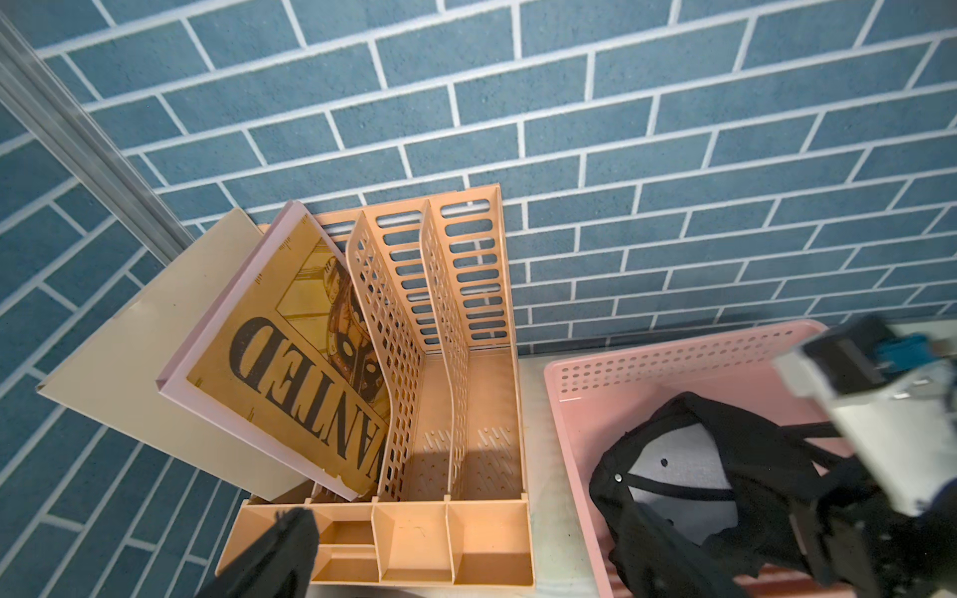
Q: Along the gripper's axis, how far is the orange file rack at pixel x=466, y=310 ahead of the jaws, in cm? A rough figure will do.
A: 40 centimetres
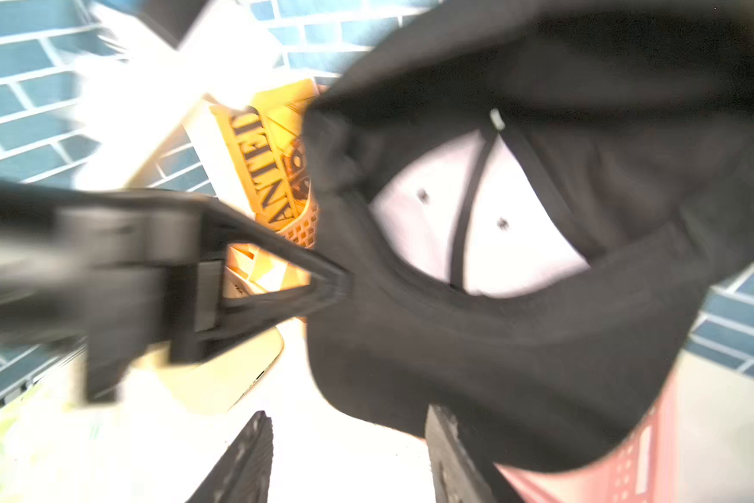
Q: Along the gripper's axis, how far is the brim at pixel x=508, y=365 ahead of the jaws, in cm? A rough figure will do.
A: 6 centimetres
